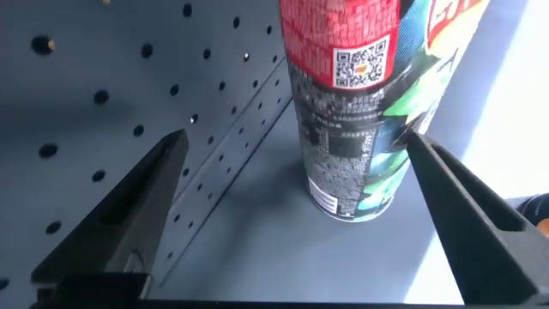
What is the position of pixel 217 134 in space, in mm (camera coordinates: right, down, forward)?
(-36, -14, 177)

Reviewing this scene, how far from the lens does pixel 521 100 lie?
0.249m

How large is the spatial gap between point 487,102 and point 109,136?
0.293 metres

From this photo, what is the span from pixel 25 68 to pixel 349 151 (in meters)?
0.113

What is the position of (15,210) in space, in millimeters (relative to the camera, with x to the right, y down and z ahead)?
(-87, 18, 92)

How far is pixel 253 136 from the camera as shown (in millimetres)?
225

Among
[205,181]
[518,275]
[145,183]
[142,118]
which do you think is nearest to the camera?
[518,275]

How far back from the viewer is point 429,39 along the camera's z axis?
78 mm

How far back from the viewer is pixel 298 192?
0.224 meters

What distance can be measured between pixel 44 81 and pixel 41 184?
0.121 ft

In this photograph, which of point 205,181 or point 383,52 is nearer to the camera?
point 383,52

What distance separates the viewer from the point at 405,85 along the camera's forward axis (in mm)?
91

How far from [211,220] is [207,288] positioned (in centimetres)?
4.9

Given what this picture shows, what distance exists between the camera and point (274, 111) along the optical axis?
237 mm

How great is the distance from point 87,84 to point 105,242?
0.055m

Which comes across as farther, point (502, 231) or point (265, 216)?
point (265, 216)

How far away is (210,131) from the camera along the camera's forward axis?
0.554 ft

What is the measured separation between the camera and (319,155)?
139 mm

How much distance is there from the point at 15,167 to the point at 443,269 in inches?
9.33

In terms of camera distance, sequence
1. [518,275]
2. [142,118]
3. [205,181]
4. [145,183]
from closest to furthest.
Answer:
[518,275]
[145,183]
[142,118]
[205,181]

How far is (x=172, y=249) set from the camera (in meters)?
0.195

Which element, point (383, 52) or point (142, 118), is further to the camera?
point (142, 118)

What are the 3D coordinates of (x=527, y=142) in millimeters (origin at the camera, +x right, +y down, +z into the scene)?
(209, -12, 232)
